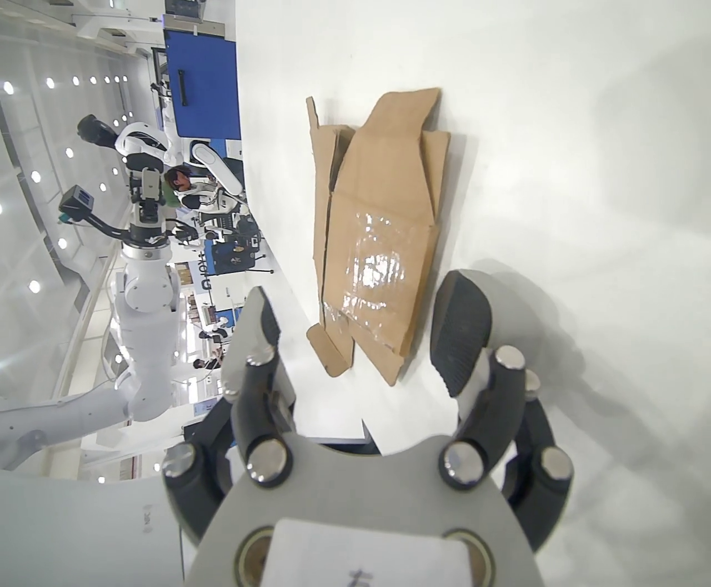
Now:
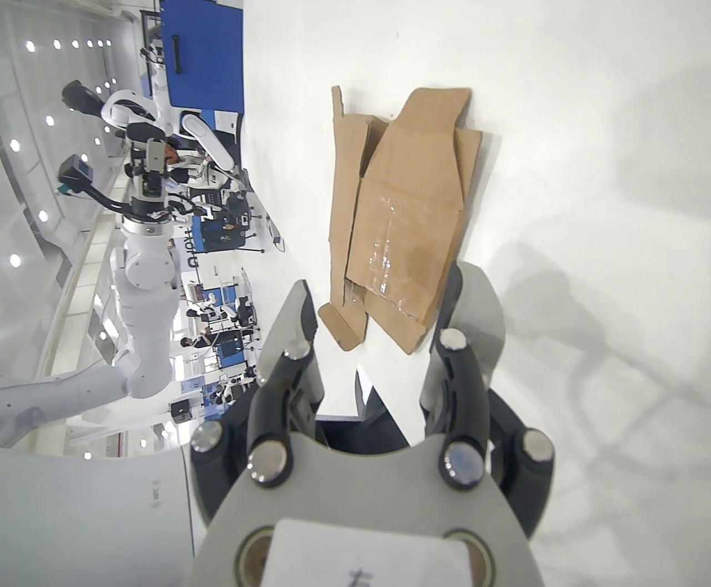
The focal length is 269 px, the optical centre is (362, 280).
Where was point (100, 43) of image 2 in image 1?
[116, 79]
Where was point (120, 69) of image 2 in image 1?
[136, 103]
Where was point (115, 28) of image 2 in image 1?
[131, 65]
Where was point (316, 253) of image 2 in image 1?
[303, 270]
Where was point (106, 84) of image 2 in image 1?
[124, 118]
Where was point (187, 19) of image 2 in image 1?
[192, 54]
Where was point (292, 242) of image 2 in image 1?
[283, 261]
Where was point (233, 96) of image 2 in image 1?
[234, 125]
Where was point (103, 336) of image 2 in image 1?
[119, 359]
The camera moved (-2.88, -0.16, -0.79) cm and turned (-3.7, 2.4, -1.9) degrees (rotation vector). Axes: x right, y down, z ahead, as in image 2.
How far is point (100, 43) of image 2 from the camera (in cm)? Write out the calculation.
Match in image 1: (116, 79)
Lens distortion: too large to triangulate
Depth by eye ≈ 389.1 cm
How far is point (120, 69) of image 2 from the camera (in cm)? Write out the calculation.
Match in image 1: (136, 103)
Lens distortion: too large to triangulate
Depth by eye ≈ 424.5 cm
